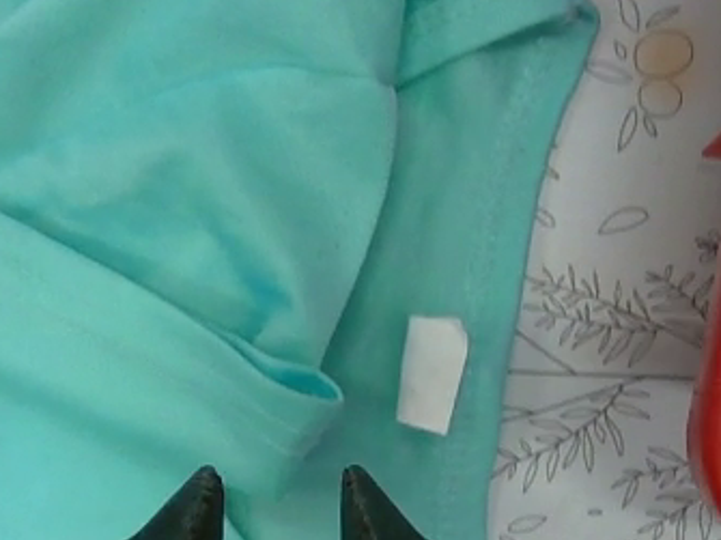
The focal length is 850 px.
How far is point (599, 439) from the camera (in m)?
0.20
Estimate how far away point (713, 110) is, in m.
0.19
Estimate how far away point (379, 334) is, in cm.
21.1
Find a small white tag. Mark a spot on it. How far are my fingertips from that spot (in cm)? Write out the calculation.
Where the fingertips would meet: pixel (279, 486), depth ≈ 14.9 cm
Small white tag: pixel (437, 340), depth ≈ 20.7 cm
Ahead = object depth − fingertip depth = 20.7 − 14.9 = 5.8 cm
Right of the fingertips ≈ 3.8 cm
Down from the fingertips ≈ -2.8 cm
Distance = √(ahead² + right² + down²) = √(5.8² + 3.8² + (-2.8)²) = 7.5 cm
